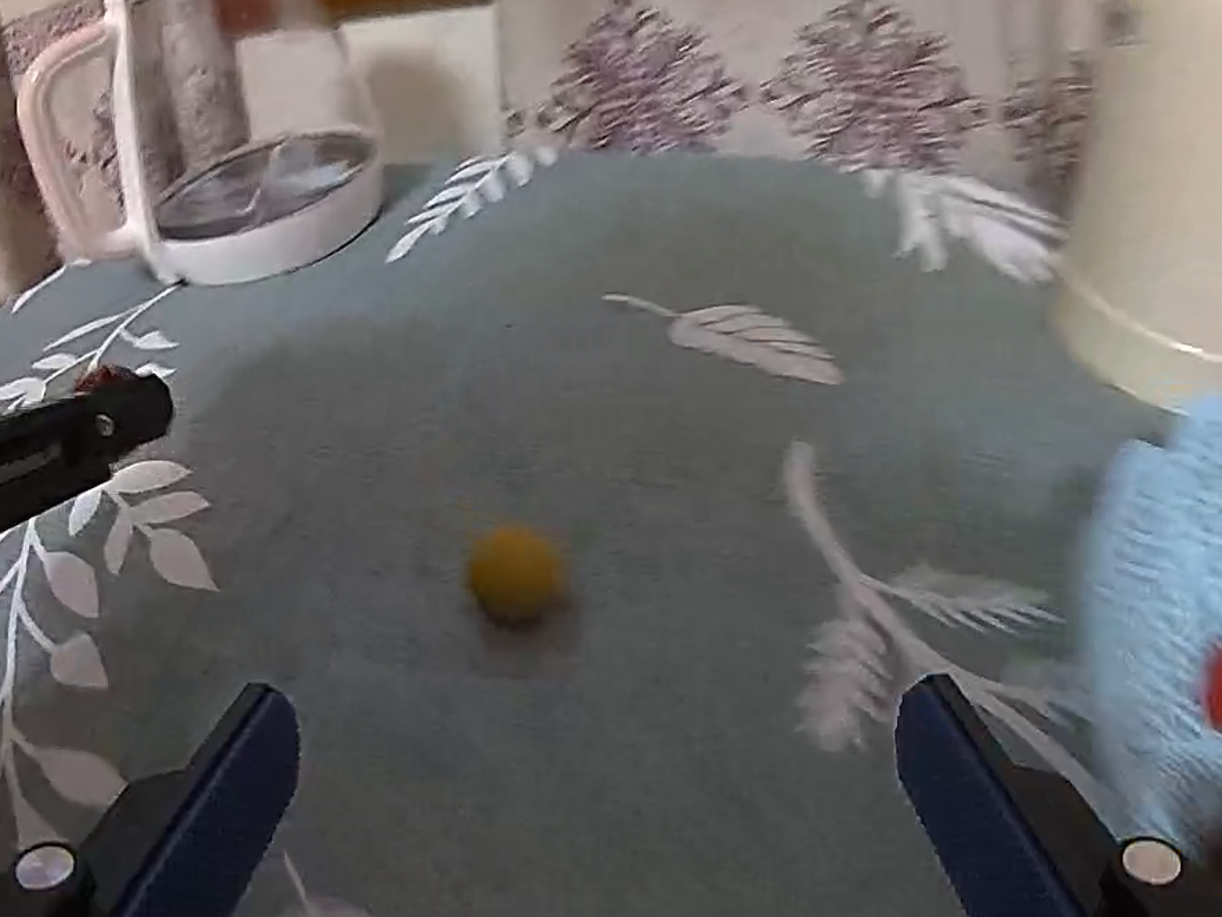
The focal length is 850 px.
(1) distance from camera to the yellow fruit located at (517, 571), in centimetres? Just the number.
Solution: 22.2
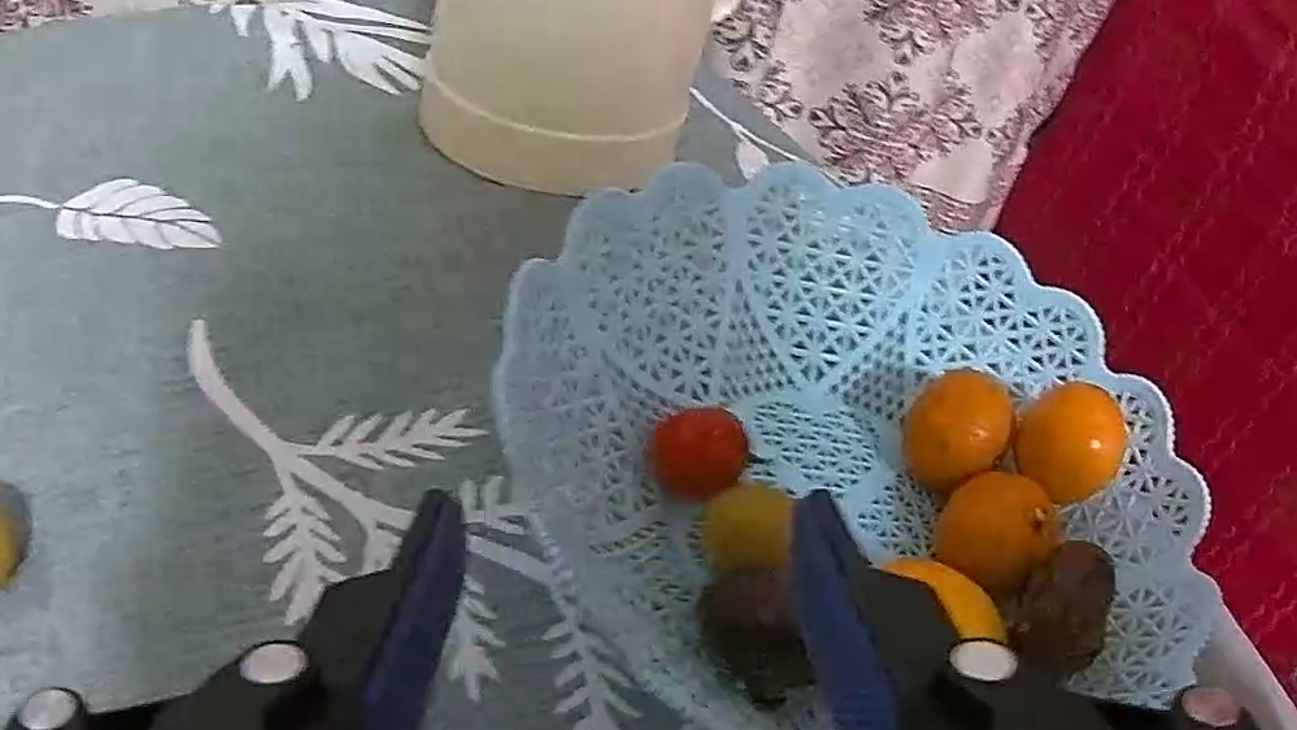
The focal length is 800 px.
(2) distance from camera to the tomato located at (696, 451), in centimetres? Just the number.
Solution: 21.3
